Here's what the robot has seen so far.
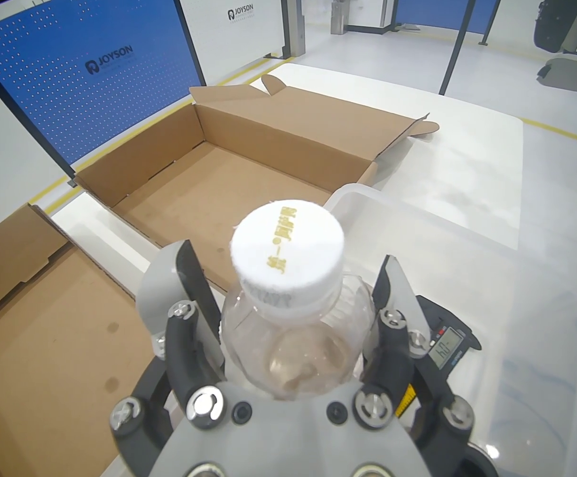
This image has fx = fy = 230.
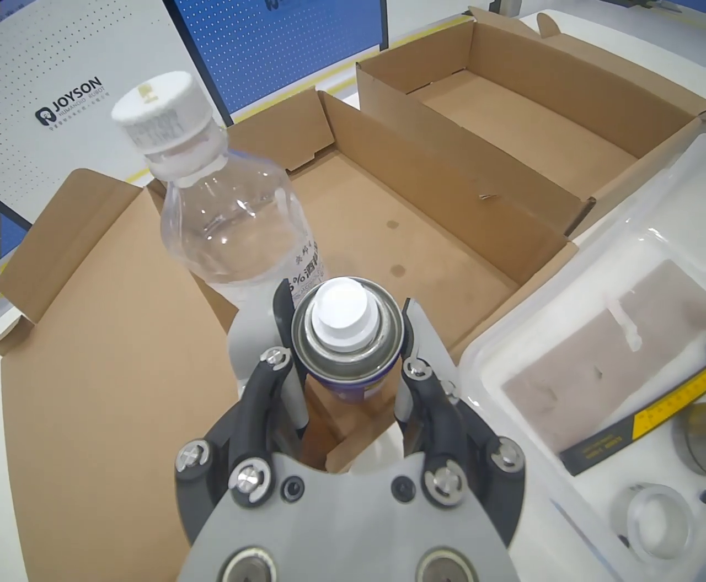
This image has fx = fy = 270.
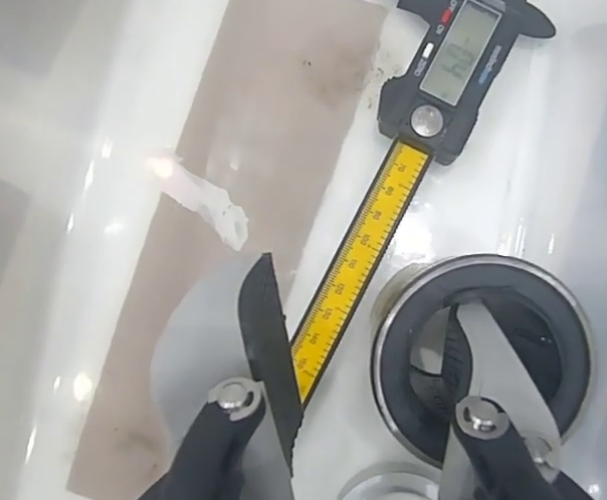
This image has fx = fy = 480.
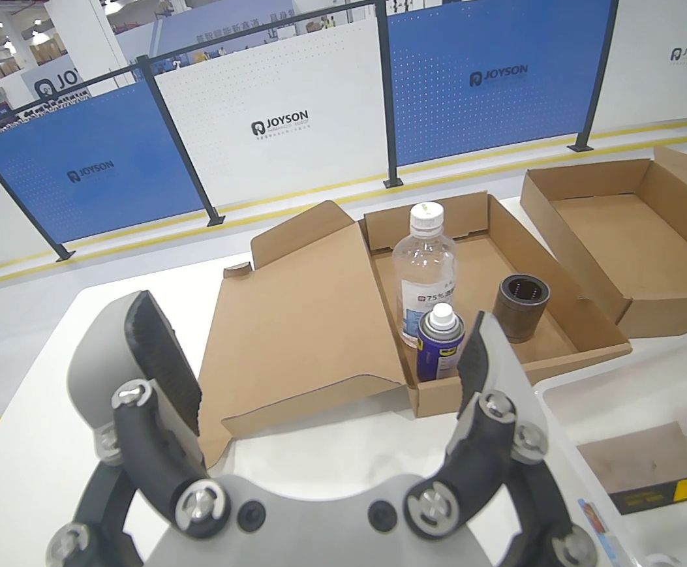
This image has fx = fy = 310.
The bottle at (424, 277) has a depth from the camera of 0.322 m.
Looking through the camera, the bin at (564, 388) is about 0.258 m away.
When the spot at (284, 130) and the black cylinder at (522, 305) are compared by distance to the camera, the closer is the black cylinder at (522, 305).
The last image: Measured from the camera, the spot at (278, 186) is 2.448 m away.
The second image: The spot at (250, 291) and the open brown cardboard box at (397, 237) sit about 0.180 m from each other.
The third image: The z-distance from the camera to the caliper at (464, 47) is 0.172 m.
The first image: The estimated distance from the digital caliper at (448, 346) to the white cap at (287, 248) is 0.208 m.
